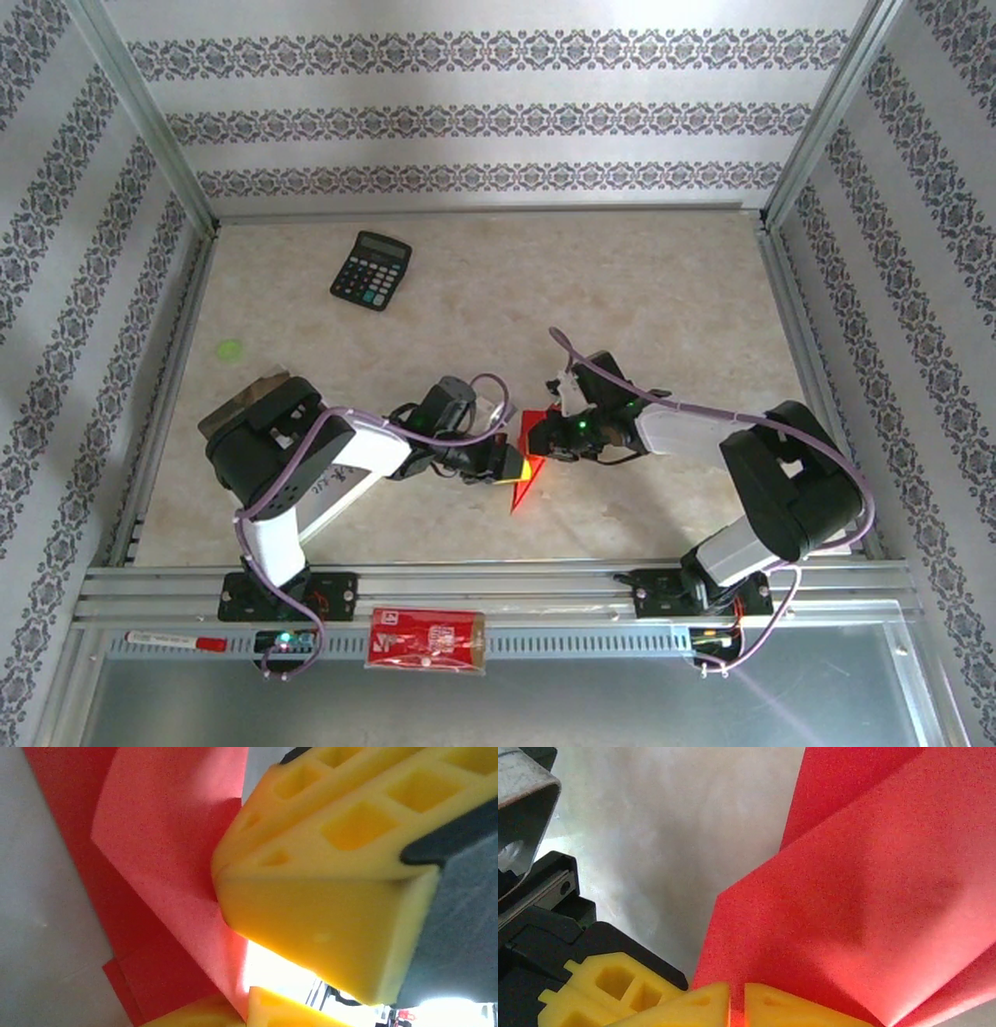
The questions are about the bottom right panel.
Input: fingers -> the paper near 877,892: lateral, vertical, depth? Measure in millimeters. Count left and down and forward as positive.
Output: [-28, -37, -7]
